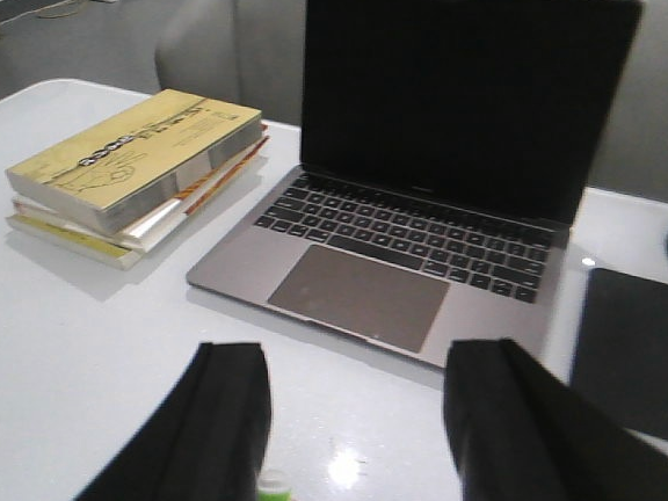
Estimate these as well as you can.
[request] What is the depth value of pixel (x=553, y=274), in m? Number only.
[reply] 0.503
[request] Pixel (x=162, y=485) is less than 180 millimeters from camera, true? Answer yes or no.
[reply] Yes
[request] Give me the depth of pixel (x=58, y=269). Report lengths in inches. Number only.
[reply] 21.2
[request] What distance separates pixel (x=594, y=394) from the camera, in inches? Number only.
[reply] 16.4
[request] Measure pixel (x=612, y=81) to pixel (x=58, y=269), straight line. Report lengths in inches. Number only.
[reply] 20.5
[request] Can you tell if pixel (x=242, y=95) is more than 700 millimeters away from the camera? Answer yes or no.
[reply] Yes
